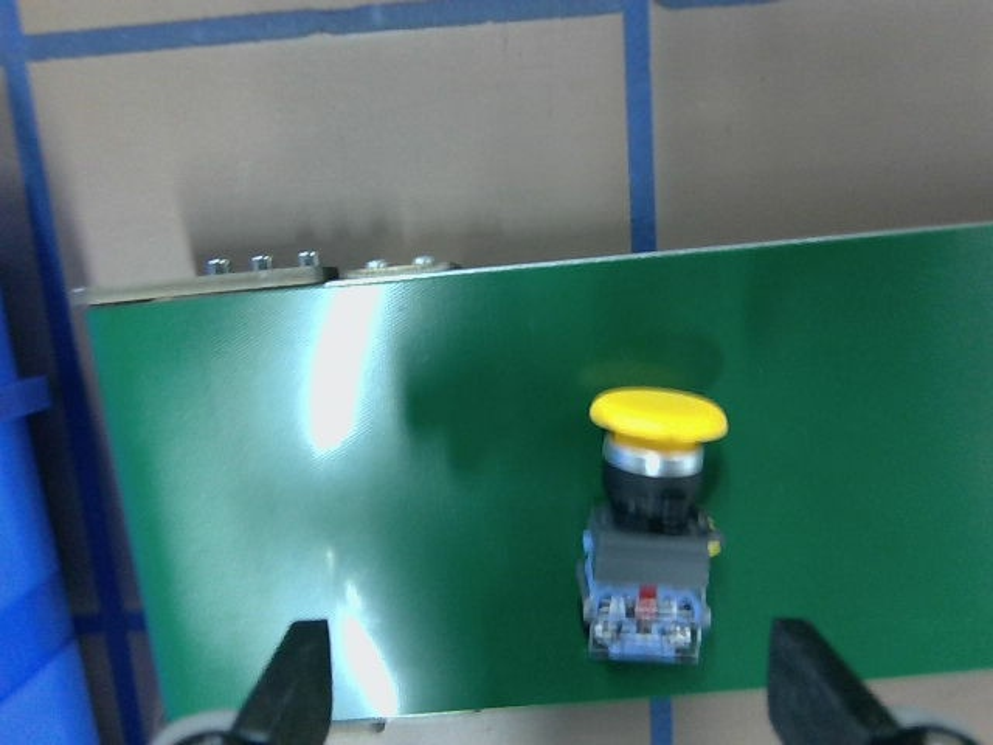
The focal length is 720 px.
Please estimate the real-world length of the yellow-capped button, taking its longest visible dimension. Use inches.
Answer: 1.6 in
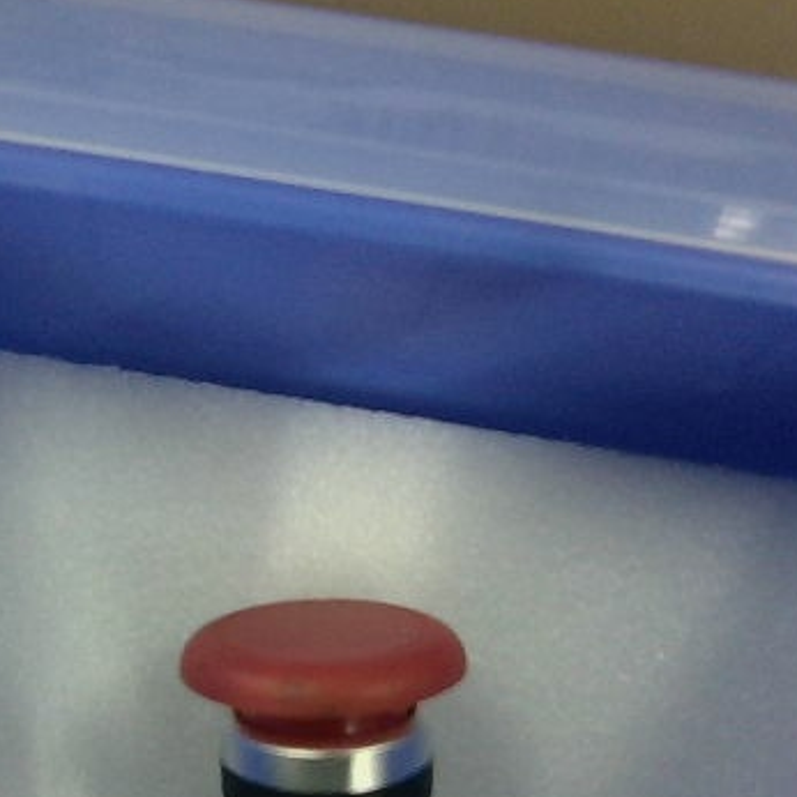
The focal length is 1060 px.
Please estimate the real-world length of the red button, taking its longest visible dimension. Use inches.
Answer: 1.5 in
